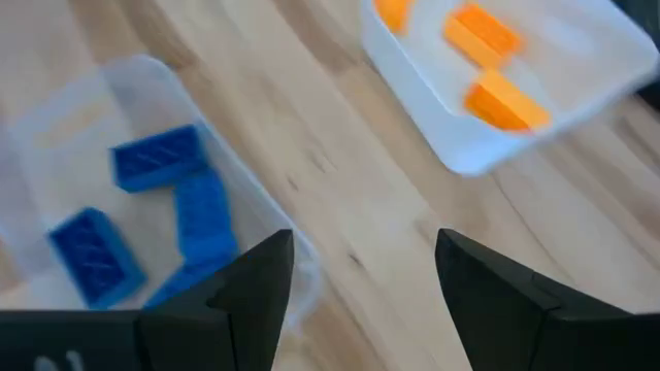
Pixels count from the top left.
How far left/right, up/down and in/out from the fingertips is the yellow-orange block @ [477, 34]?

right by 114 millimetres, up by 79 millimetres and forward by 222 millimetres

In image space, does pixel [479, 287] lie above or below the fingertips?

below

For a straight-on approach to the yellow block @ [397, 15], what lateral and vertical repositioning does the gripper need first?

right by 44 millimetres and up by 94 millimetres

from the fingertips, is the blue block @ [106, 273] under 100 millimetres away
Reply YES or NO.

NO

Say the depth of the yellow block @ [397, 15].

~292 millimetres

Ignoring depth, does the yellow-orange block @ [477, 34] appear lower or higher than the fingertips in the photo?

higher

